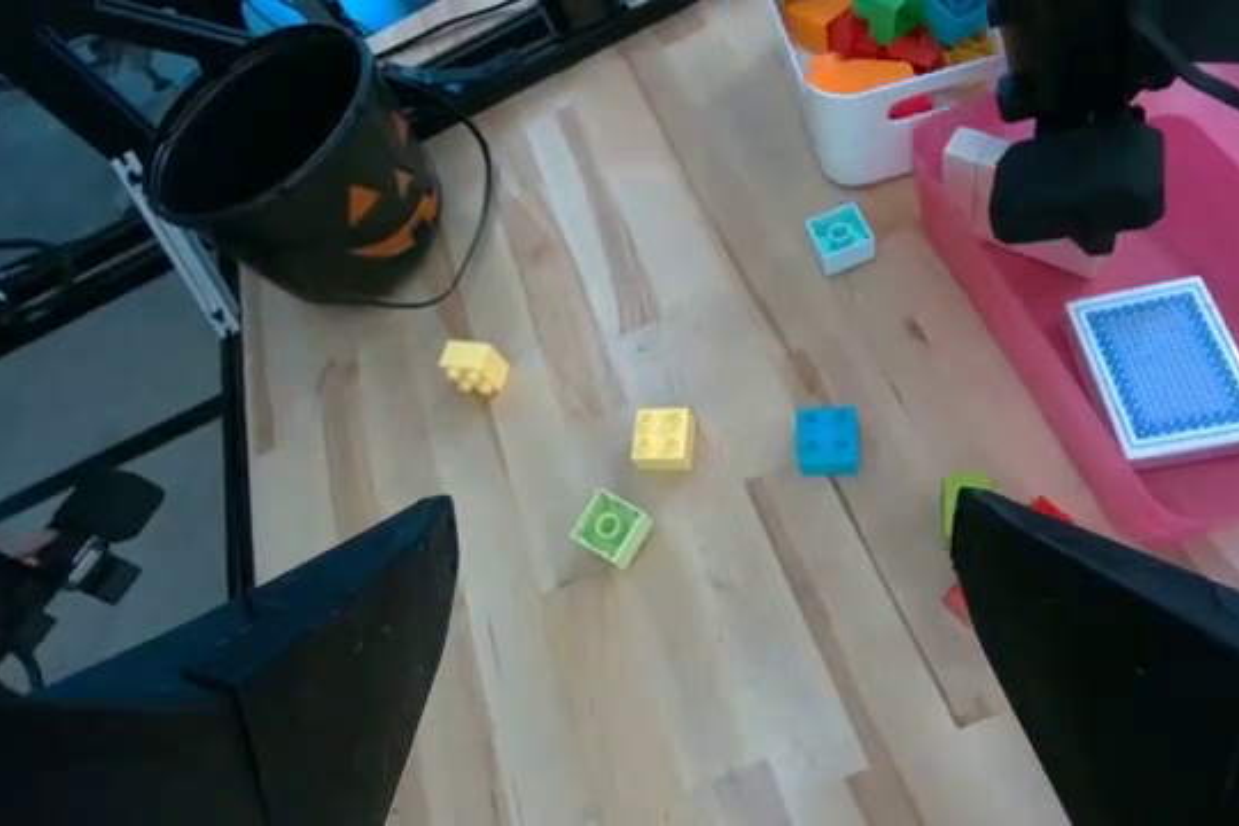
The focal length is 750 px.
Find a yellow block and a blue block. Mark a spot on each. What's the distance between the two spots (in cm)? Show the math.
Yellow block: pixel (664, 439), depth ≈ 42.8 cm
Blue block: pixel (827, 425), depth ≈ 40.2 cm
Gap across the image ≈ 8.7 cm
Depth gap = 42.8 − 40.2 = 2.6 cm
Total distance = √(gap across the image² + depth gap²) = √(8.7² + 2.6²) = 9.1 cm
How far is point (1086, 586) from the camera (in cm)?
7.9
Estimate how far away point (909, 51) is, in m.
0.471
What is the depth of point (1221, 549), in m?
0.343
